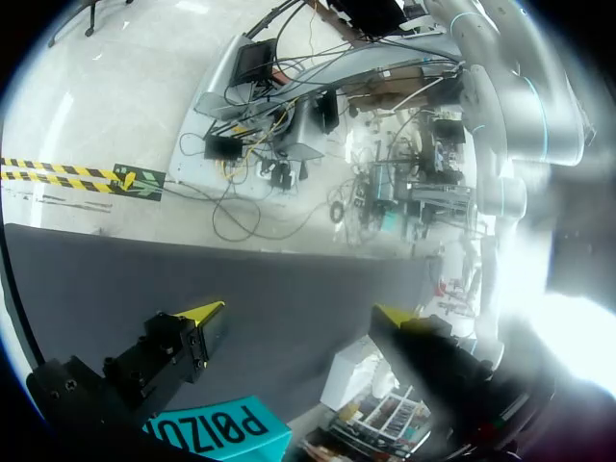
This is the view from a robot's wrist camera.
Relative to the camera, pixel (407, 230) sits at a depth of 2988 millimetres.
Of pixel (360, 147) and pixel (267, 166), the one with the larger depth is pixel (360, 147).
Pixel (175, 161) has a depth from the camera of 779 millimetres.
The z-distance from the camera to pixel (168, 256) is 274 millimetres.
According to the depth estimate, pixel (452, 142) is 1801 millimetres from the camera.
